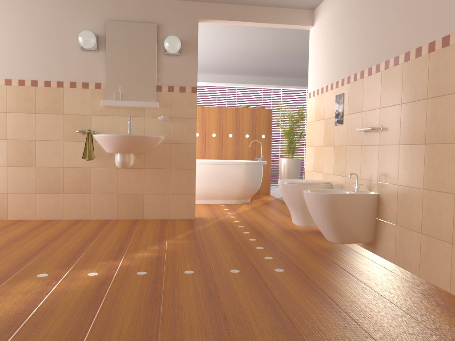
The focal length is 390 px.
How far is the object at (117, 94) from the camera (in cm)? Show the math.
Endpoints: (120, 85), (120, 100)
True size ~ 14.9 cm
Size in pixels = 100 - 85 = 15 px
Distance = focal length * true size / size in pixels = 390 * 14.9 / 15 = 387.4 cm
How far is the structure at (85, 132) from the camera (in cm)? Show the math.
Endpoints: (75, 132), (96, 132)
True size ~ 19.8 cm
Size in pixels = 96 - 75 = 21 px
Distance = focal length * true size / size in pixels = 390 * 19.8 / 21 = 367.7 cm
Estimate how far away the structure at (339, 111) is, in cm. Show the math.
Endpoints: (340, 93), (338, 125)
True size ~ 28.2 cm
Size in pixels = sqrt((340 - 338)**2 + (125 - 93)**2) = 32 px
Distance = focal length * true size / size in pixels = 390 * 28.2 / 32 = 343.7 cm
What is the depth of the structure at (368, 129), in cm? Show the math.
Endpoints: (356, 131), (382, 128)
True size ~ 19.6 cm
Size in pixels = sqrt((382 - 356)**2 + (131 - 128)**2) = 26 px
Distance = focal length * true size / size in pixels = 390 * 19.6 / 26 = 294.0 cm
